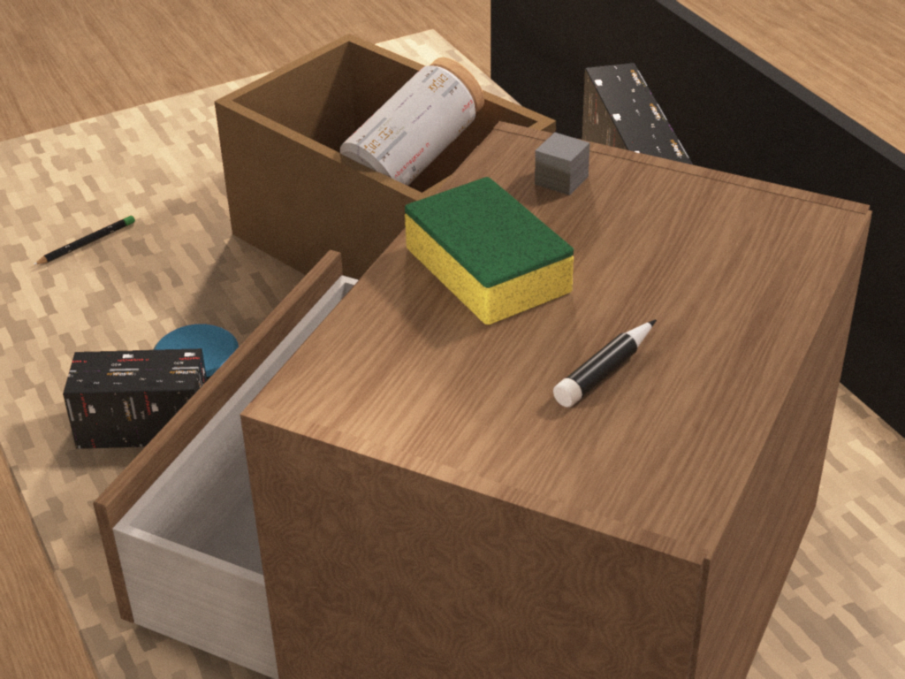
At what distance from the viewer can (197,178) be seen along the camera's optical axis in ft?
5.724

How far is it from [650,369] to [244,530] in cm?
45.8

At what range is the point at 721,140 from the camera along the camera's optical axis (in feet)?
5.447

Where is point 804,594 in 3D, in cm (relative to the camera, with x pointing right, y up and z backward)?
(29.3, -21.2, -122.3)

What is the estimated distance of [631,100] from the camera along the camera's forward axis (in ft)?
4.825

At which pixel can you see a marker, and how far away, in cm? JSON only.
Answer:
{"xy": [600, 365], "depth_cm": 94.8}

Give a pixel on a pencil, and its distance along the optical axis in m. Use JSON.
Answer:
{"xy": [86, 240], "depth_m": 1.635}

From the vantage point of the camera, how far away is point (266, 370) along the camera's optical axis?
4.176ft

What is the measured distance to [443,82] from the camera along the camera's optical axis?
1.466 m

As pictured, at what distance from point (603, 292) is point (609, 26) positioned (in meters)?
0.848

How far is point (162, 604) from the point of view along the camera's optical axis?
116.0 centimetres

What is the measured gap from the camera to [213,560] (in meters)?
1.100

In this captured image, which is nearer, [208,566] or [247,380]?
[208,566]

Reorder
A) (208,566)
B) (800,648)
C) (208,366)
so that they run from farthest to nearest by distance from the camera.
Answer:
(208,366) > (800,648) > (208,566)

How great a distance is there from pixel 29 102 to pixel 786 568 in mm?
2903

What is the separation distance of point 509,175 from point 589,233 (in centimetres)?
10.0

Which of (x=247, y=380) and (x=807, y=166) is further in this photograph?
(x=807, y=166)

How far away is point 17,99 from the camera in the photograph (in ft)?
12.081

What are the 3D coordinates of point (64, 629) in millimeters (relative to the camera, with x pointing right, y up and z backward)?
(-618, -462, -2343)
